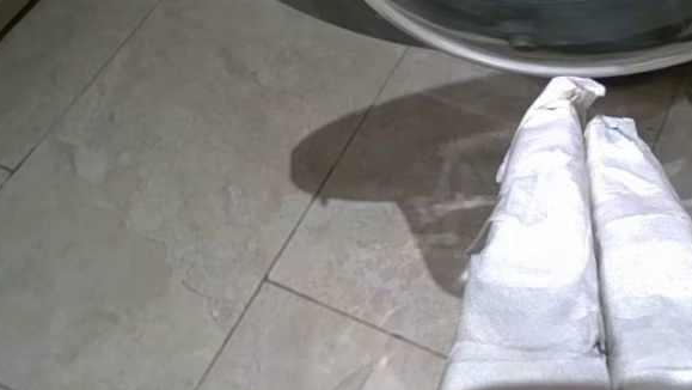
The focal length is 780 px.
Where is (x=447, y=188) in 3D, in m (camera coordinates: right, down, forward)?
(0.122, -0.008, 0.932)

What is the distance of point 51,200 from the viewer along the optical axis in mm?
1023

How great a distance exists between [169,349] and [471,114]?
0.443 m

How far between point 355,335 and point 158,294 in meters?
0.231

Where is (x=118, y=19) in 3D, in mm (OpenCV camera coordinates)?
(-304, -242, 1146)

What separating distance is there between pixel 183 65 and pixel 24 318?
365mm

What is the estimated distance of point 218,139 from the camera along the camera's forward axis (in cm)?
102.4

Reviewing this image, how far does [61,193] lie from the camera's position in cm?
102.4

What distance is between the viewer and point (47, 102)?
1096mm

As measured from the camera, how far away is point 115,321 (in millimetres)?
932

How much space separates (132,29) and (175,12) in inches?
2.38

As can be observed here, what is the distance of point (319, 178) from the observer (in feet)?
3.182

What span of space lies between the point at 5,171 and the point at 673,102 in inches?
32.76

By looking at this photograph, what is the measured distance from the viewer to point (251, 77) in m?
1.061

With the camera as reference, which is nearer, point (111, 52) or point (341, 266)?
point (341, 266)

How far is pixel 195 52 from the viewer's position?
109.6 cm

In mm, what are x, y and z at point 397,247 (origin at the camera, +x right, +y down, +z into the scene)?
(61, 60, 909)

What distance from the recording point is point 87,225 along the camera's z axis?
0.997m

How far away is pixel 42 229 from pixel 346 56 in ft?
1.369
